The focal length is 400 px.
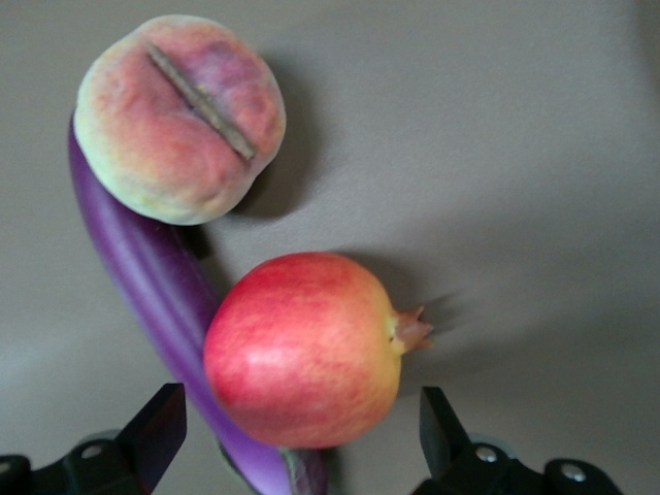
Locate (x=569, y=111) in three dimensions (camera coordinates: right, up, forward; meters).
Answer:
(0.102, 0.059, 0.171)

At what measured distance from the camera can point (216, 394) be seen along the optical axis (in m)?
0.145

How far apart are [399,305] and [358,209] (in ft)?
0.166

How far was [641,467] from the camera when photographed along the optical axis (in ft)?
0.567

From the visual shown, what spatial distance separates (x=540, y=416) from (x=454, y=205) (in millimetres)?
104

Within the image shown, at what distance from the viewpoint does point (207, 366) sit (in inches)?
5.79

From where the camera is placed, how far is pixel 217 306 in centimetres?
19.6

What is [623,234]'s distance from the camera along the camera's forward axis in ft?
0.554

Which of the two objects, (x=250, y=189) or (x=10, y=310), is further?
(x=10, y=310)

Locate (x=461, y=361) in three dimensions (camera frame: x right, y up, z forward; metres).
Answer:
(0.061, -0.053, 0.188)

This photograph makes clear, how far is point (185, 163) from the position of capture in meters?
0.144

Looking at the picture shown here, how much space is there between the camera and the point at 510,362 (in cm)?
18.3

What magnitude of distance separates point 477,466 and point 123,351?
0.208 metres

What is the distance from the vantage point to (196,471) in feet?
0.741

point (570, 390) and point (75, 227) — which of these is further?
point (75, 227)

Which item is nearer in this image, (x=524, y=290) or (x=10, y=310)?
(x=524, y=290)

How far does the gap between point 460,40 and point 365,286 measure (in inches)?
4.77

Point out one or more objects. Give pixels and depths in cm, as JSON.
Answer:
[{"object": "pomegranate", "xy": [304, 352], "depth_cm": 13.0}]
